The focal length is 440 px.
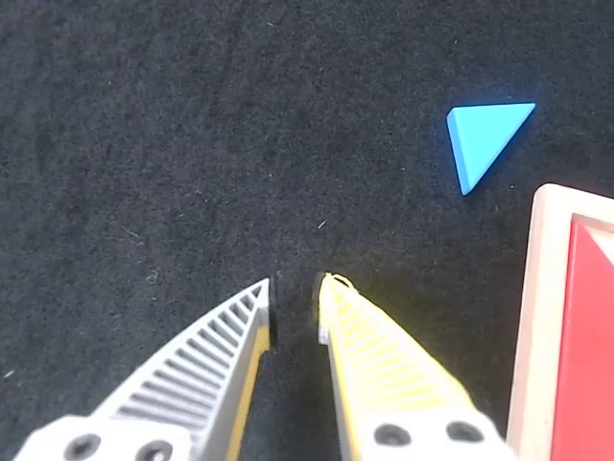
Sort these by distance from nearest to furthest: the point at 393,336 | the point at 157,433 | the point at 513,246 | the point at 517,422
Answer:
the point at 157,433, the point at 393,336, the point at 517,422, the point at 513,246

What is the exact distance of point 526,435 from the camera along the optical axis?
136mm

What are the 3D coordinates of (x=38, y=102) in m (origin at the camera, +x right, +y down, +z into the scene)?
(-0.102, -0.048, 0.173)

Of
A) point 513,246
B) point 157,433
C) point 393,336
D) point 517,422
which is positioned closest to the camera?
point 157,433

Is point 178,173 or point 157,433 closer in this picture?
point 157,433

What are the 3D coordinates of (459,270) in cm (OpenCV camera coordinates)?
(5.8, 1.6, 15.8)

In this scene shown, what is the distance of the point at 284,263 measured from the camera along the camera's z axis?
0.16m

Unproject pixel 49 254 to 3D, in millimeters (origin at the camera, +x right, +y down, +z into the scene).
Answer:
(-88, 10, 156)

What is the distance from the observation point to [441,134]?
0.17 meters

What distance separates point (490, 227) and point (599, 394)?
2.51 inches

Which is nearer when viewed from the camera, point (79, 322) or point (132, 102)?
point (79, 322)

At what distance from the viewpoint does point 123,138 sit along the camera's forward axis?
16.9cm

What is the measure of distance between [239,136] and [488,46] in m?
0.11

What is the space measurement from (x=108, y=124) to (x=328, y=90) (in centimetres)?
8.8

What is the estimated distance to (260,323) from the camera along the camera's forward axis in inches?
4.64

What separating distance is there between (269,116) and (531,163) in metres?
0.10

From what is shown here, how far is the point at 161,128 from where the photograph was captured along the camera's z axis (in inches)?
6.73

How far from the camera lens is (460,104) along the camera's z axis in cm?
17.8

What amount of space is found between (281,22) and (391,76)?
0.05m

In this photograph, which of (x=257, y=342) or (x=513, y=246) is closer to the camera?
(x=257, y=342)

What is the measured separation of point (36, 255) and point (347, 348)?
0.387ft

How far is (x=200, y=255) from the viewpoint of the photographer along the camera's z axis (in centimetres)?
15.7

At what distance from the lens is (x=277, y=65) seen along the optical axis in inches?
7.12
